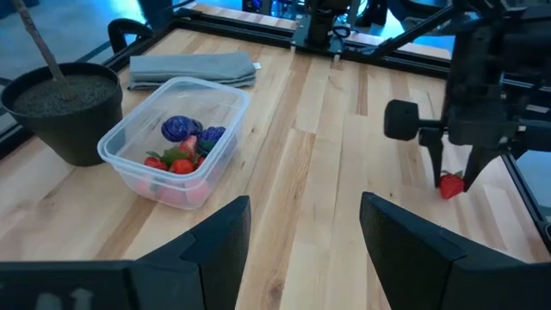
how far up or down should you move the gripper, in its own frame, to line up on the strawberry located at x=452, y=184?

10.9 cm down

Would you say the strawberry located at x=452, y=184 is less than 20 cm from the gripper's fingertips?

No

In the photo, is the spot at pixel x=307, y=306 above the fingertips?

No

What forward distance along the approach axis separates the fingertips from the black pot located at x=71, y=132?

21.5 cm

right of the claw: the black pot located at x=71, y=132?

No

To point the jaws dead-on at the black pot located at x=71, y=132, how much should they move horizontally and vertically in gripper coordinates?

25.2 cm left / 2.6 cm down

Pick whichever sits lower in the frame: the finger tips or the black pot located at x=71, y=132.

The finger tips

